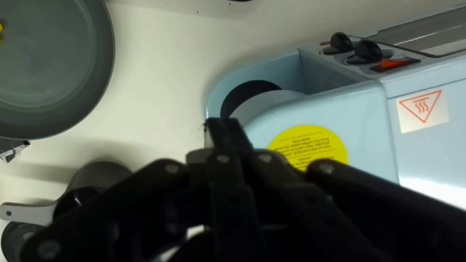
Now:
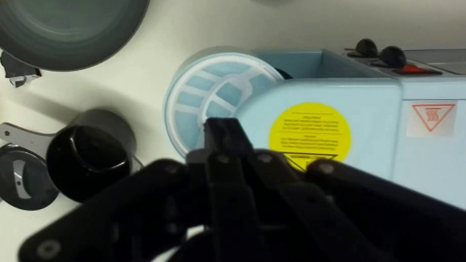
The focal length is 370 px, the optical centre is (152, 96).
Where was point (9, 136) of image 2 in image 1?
[11, 216]
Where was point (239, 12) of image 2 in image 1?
[206, 33]
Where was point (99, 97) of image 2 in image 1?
[93, 150]
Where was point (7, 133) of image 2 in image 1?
[8, 213]
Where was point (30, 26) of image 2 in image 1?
[6, 100]
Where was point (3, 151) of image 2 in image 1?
[11, 228]
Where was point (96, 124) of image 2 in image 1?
[96, 177]
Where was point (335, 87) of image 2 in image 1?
[316, 104]
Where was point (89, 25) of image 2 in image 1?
[63, 84]
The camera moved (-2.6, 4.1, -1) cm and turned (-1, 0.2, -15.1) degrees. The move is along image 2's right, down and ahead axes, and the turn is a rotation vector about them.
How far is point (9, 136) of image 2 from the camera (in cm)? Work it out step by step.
In image 1: (11, 216)
Lens distortion: small
With the camera's turn undone = (11, 216) rotated by (1, -0.2, 15.1) degrees = (-15, 168)
Disparity in y = 168 − 136 = 32 px
Pixels from centre = 168 − 96 = 72 px
Depth = (focal length × move down − pixels from centre × move ahead) ÷ disparity = (370 × 4.1 − 72 × (-1)) ÷ 32 = (1517 − (-72)) ÷ 32 = 1589 ÷ 32 = 49.7 cm
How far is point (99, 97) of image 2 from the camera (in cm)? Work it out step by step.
In image 1: (93, 150)
Lens distortion: small
With the camera's turn undone = (93, 150) rotated by (1, -0.2, 15.1) degrees = (81, 126)
Disparity in y = 126 − 97 = 29 px
Pixels from centre = 126 − 96 = 30 px
Depth = (focal length × move down − pixels from centre × move ahead) ÷ disparity = (370 × 4.1 − 30 × (-1)) ÷ 29 = (1517 − (-30)) ÷ 29 = 1547 ÷ 29 = 53.3 cm
